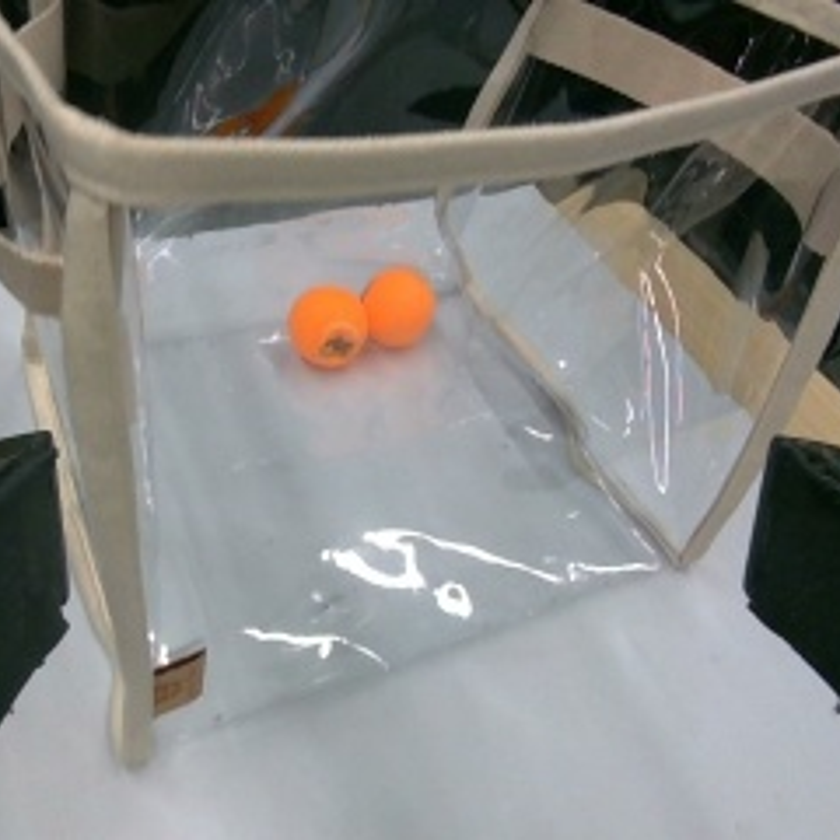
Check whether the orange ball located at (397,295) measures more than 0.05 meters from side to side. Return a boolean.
False
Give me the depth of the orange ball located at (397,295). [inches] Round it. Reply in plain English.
The range from the camera to the orange ball located at (397,295) is 15 inches.
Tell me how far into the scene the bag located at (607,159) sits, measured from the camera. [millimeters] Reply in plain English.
The distance between the lens and the bag located at (607,159) is 150 millimeters.
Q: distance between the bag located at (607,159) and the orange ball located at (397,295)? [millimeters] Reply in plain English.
Measured in 3D, the distance from the bag located at (607,159) to the orange ball located at (397,295) is 233 millimeters.
